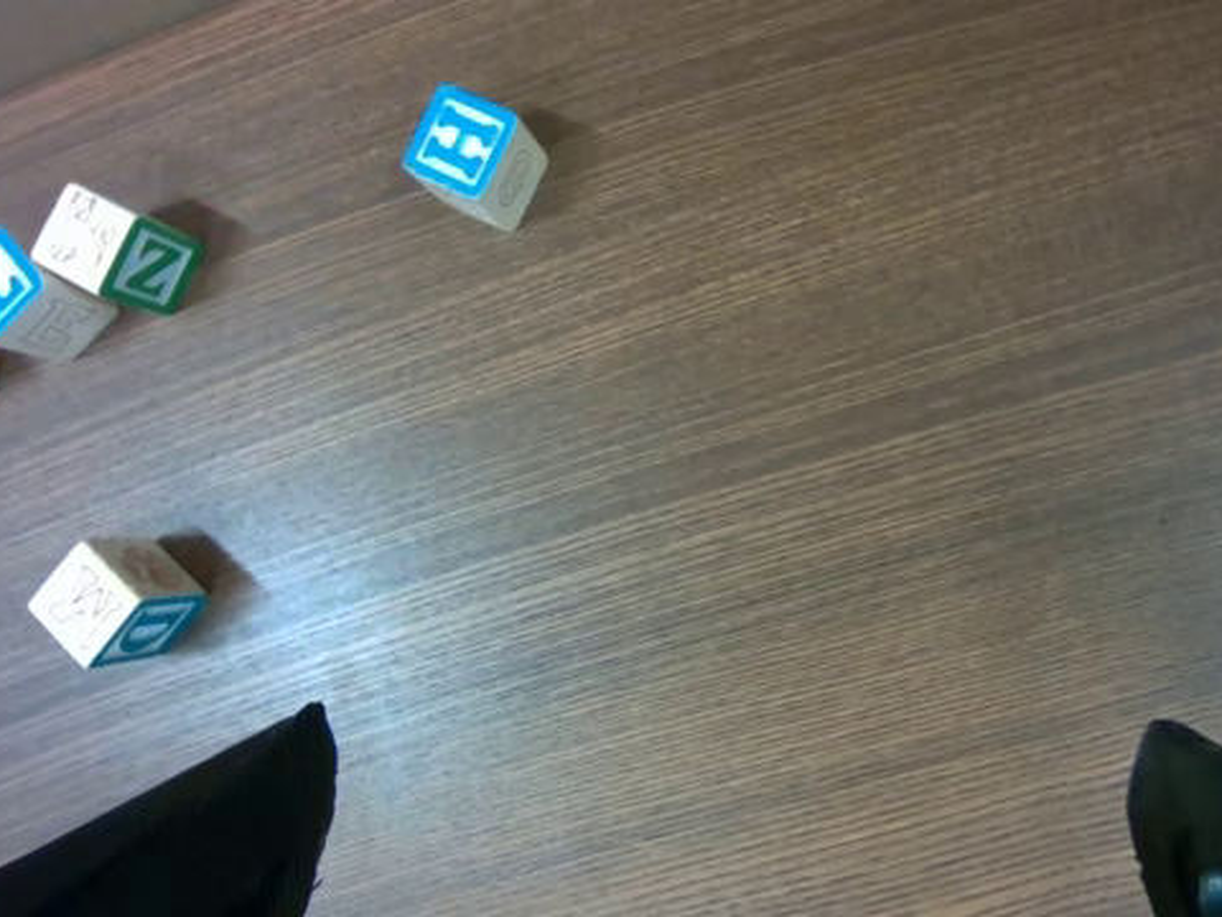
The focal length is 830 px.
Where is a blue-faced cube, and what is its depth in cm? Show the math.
Position in the image: (469, 154)
Endpoints: (418, 127), (536, 186)
Size in the image = sqrt((536 - 418)^2 + (186 - 127)^2) = 132 px
True size ≈ 4.1 cm
Distance = focal length * true size / size in the image = 830 * 4.1 / 132 = 25.8 cm
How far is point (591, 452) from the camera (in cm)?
27.6
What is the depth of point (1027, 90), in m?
0.27
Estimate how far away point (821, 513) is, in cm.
26.5
